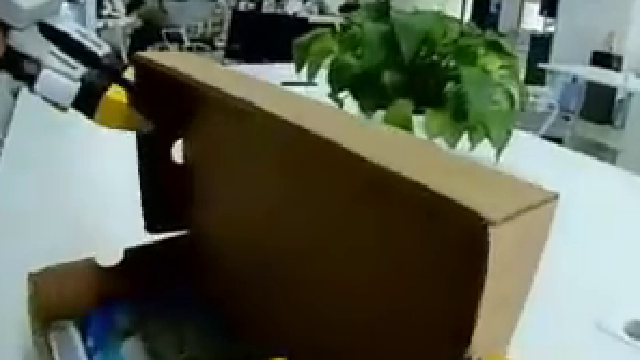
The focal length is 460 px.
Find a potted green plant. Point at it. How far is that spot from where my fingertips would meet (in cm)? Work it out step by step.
Where the fingertips would meet: at (417, 349), depth ≈ 12.8 cm
Potted green plant: at (423, 70), depth ≈ 63.5 cm
Forward = object depth - fingertip depth = 63.5 - 12.8 = 50.7 cm
Right of the fingertips ≈ 5.2 cm
Down from the fingertips ≈ -19.0 cm
Distance = sqrt(forward^2 + right^2 + down^2) = sqrt(50.7^2 + 5.2^2 + (-19.0)^2) = 54.4 cm
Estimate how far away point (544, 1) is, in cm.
547.3
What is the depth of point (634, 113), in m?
2.75
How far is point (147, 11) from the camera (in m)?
4.75
